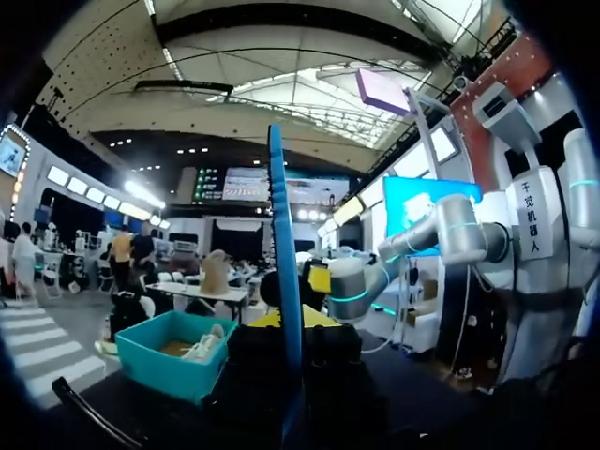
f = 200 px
1. How far away does pixel 260,308 sit from the point where this was shot (meters)? Answer in JSON.
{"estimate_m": 2.46}
2. What's the camera depth reading for pixel 334,213 (meters)? Answer in JSON.
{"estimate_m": 6.21}
3. In three-dimensional space, how far apart are pixel 260,308 and pixel 157,215 (meters)? Answer in JSON.
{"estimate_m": 5.89}
4. Depth of pixel 384,99 from the viewer (meters)? Answer in JSON.
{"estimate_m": 1.72}
5. Estimate the camera's range to pixel 195,177. (in meters) Answer in JSON.
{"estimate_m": 6.18}
